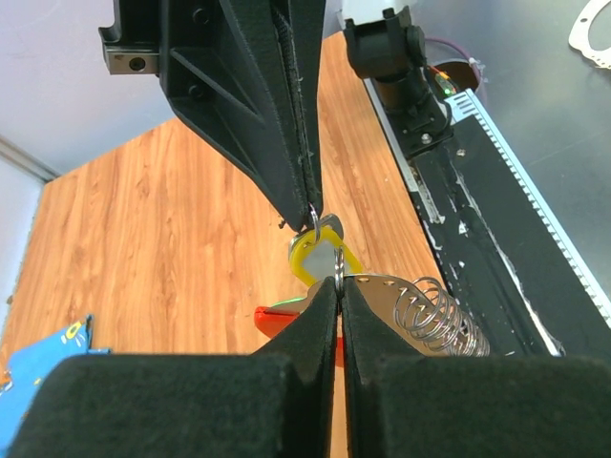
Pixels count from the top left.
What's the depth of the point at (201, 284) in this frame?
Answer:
That's 23.1 in.
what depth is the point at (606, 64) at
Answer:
18.3 in or so.
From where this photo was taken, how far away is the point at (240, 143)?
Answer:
The point at (240, 143) sits about 6.3 in away.
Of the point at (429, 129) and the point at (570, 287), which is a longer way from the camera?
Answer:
That's the point at (429, 129).
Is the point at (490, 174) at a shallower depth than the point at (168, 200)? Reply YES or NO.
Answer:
YES
